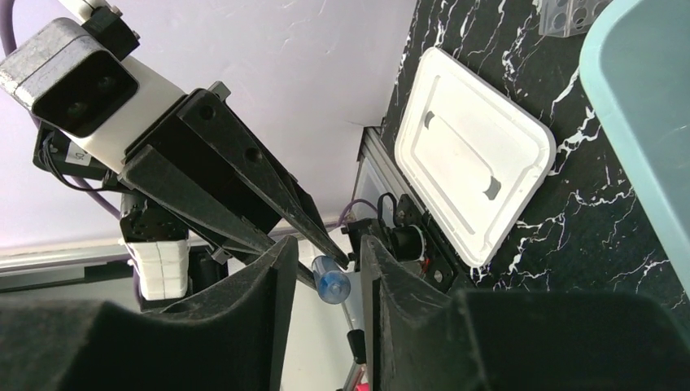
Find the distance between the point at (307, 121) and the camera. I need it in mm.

The camera is 766 mm from the point at (307, 121).

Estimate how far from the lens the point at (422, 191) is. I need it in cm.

About 60.8 cm from the camera.

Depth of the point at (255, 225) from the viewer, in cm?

Depth: 21.4 cm.

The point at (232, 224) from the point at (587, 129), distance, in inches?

Around 13.5 in, point to point.

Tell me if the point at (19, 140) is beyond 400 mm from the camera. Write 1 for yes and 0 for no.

1

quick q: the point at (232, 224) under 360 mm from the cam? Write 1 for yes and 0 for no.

1

